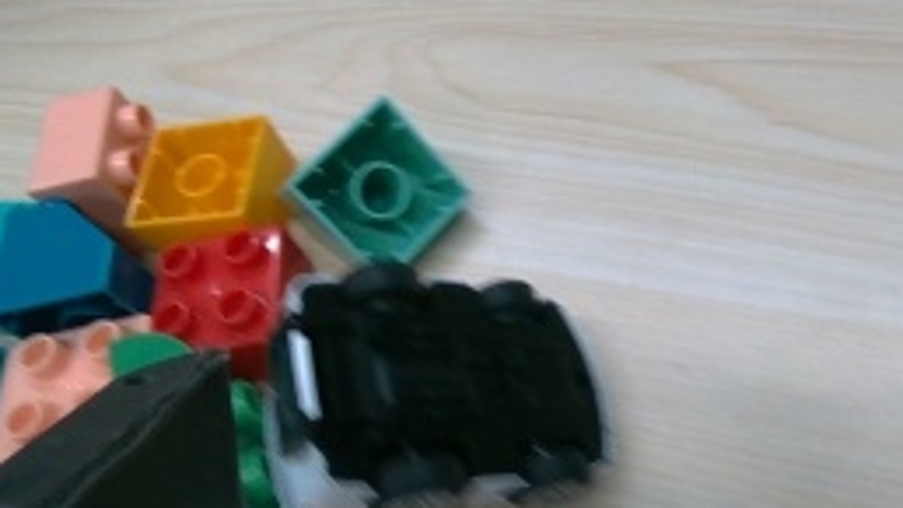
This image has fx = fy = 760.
<question>Would someone who claims the bricks lies left of the image centre be mistaken?
Options: no | yes</question>
<answer>no</answer>
<question>Which side edge of the image is the bricks not close to, left or right?
Options: right | left</question>
<answer>right</answer>
